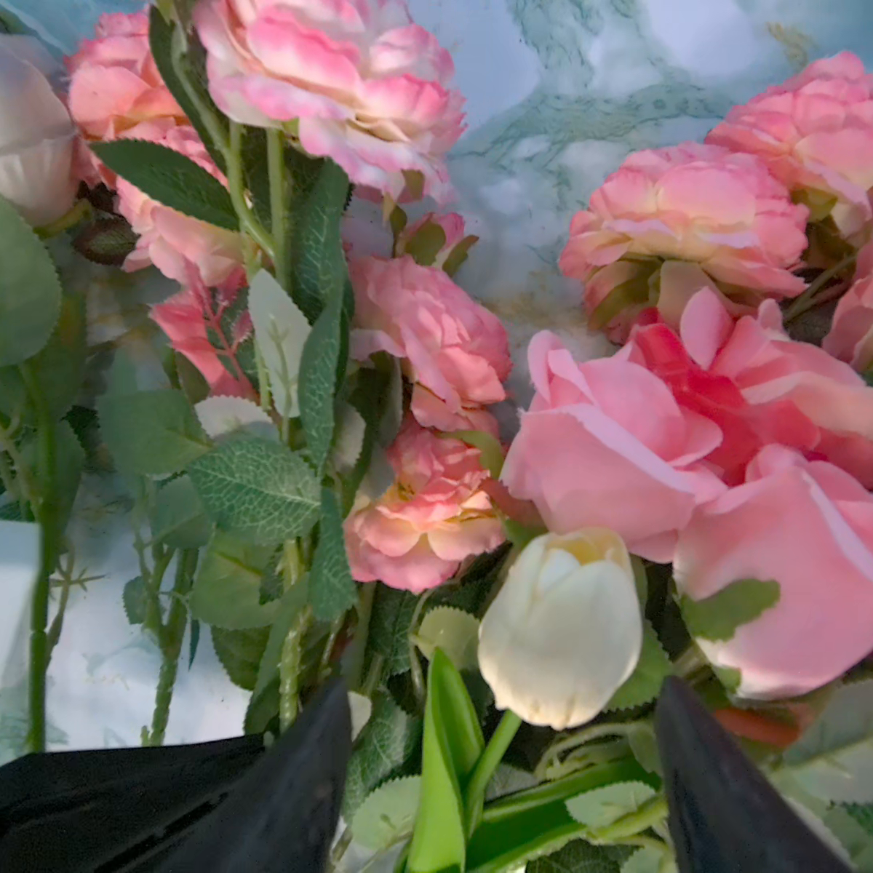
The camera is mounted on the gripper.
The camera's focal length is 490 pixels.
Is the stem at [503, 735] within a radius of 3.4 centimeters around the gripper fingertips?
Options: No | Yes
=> No
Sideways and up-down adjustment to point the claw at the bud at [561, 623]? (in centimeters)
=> Right 1.5 centimeters, then up 0.7 centimeters.
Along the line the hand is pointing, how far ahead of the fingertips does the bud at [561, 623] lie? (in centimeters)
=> 1.3 centimeters.
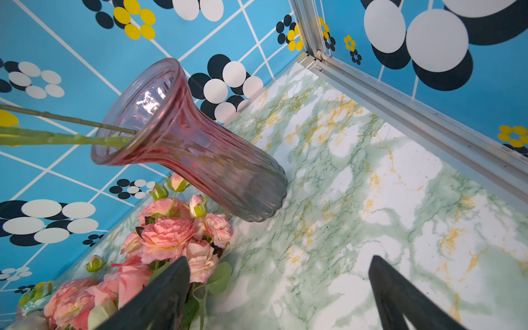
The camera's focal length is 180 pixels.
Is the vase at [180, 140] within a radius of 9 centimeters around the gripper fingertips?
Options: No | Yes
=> No
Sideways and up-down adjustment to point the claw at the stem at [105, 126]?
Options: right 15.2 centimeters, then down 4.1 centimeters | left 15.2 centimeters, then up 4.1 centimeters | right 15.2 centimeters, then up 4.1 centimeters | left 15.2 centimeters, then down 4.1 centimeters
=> left 15.2 centimeters, then up 4.1 centimeters
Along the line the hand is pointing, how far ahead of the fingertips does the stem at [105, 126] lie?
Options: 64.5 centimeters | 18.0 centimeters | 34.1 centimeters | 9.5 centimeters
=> 9.5 centimeters
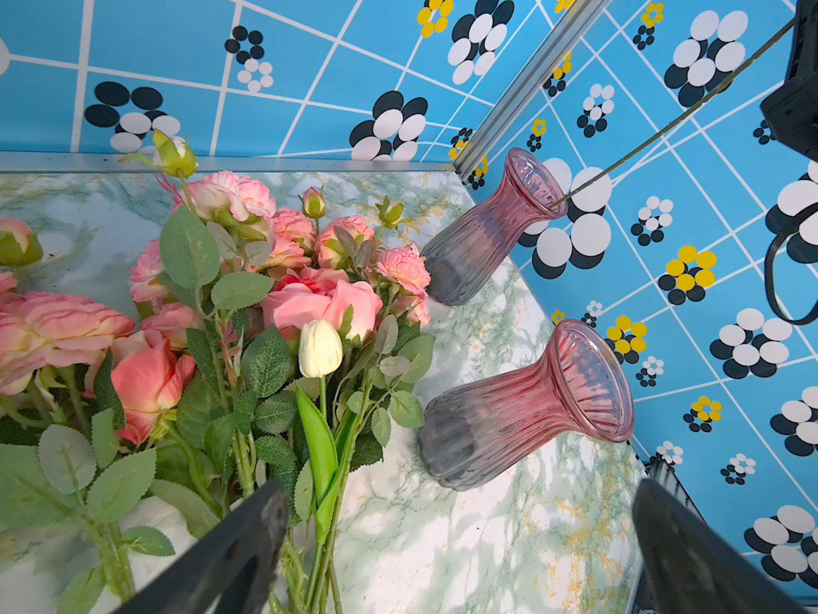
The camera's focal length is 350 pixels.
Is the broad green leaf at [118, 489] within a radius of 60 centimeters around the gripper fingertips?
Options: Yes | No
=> Yes
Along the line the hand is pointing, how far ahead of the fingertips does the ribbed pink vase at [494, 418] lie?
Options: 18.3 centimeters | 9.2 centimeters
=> 18.3 centimeters
